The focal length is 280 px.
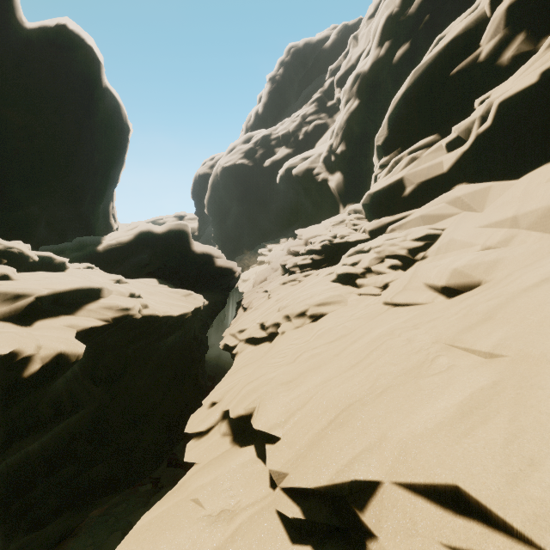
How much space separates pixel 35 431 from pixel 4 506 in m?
2.99

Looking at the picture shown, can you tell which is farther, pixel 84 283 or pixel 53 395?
pixel 84 283

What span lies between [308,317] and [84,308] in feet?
24.9

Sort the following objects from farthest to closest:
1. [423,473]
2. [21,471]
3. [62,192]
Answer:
[62,192] → [21,471] → [423,473]

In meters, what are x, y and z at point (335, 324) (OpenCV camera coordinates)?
(1.96, 1.60, 8.91)

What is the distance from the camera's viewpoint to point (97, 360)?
9.64 meters

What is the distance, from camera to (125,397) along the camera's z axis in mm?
11906

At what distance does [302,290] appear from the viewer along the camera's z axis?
14023 millimetres

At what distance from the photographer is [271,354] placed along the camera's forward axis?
8750 mm

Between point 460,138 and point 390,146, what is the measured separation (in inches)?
252

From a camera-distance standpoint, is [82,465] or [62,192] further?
[62,192]

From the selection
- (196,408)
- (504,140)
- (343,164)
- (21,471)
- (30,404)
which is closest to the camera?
(30,404)

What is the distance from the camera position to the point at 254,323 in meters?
13.4

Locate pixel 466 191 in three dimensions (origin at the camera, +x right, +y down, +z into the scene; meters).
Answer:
(7.46, -3.27, 10.73)

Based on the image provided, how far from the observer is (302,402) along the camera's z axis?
4.94 meters

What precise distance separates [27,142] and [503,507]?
123 ft

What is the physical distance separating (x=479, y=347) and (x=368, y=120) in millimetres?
36656

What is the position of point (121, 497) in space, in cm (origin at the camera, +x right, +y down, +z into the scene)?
(-864, 1251, 1548)

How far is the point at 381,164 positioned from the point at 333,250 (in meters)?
6.53

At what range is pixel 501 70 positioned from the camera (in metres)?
11.2

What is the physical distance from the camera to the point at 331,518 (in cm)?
285

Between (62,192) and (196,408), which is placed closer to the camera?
(196,408)

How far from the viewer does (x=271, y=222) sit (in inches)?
2094
